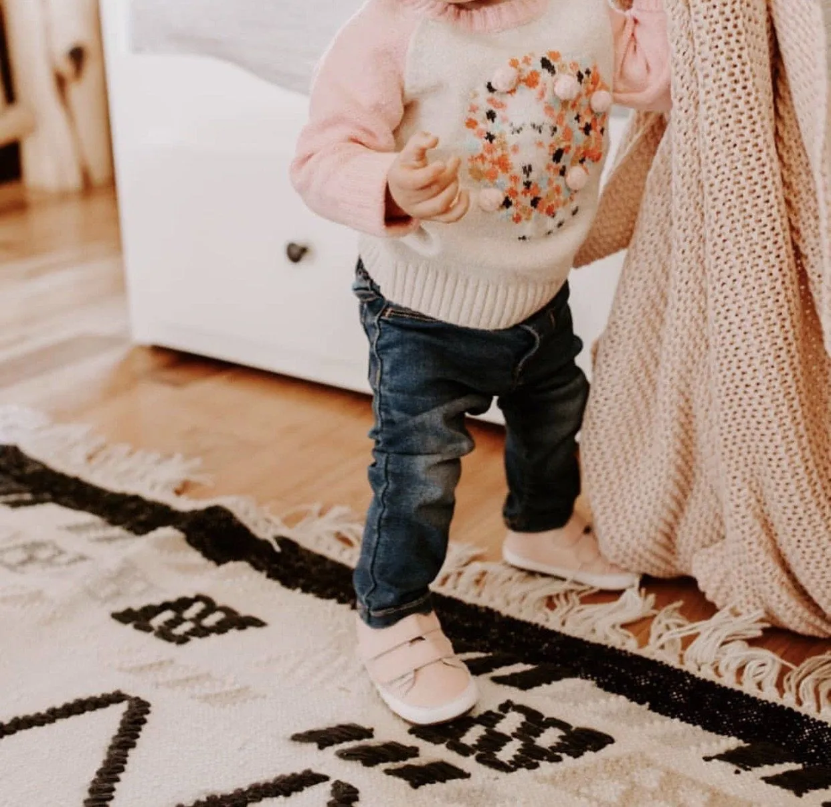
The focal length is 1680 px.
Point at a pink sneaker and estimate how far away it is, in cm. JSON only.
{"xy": [567, 557], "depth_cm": 164.7}
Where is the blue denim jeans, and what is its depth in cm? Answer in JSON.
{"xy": [440, 436], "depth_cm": 145.6}
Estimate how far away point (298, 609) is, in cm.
159.1
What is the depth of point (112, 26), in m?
2.04
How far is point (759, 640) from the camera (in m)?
1.55
